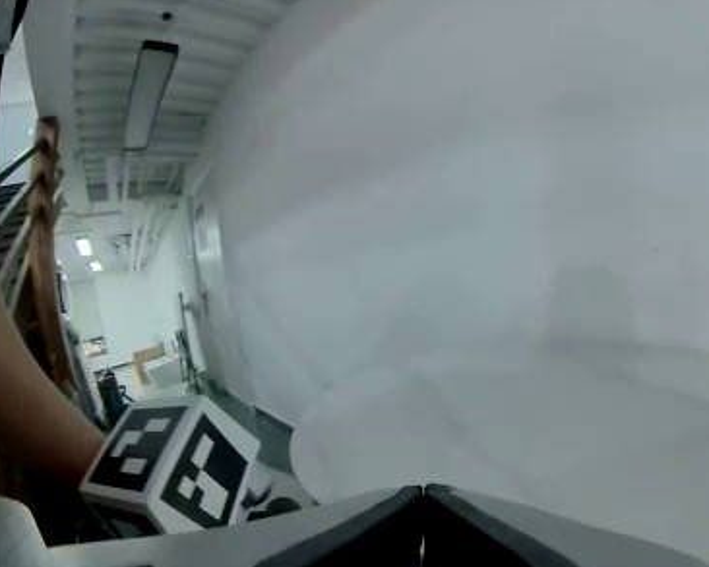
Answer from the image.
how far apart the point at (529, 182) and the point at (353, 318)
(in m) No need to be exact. 0.76 meters
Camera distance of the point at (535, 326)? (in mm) 600 millimeters
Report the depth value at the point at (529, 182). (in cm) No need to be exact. 60 centimeters
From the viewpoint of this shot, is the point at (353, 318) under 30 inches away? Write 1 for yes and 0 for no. 0
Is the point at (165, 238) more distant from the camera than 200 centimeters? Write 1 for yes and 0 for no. 1
